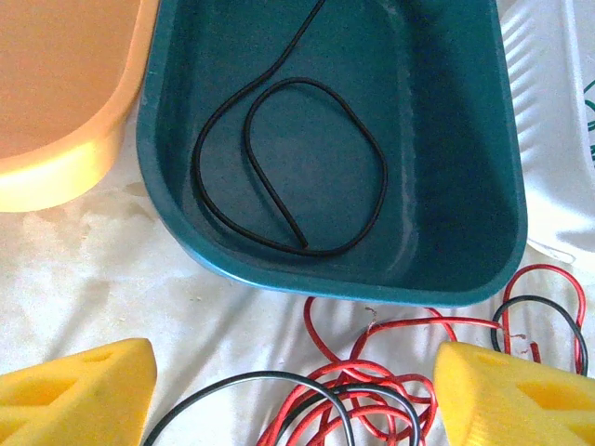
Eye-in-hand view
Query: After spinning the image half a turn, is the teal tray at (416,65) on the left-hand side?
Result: yes
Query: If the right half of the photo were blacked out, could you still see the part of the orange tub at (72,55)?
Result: yes
